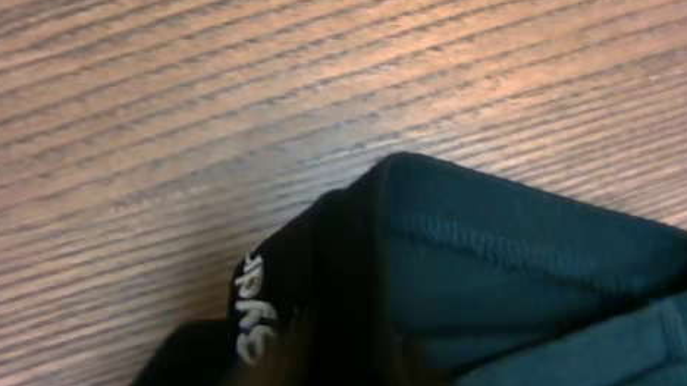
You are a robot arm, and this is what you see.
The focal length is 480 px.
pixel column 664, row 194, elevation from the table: 0.0 centimeters
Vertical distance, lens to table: 13.1 centimeters
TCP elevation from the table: 3.1 centimeters
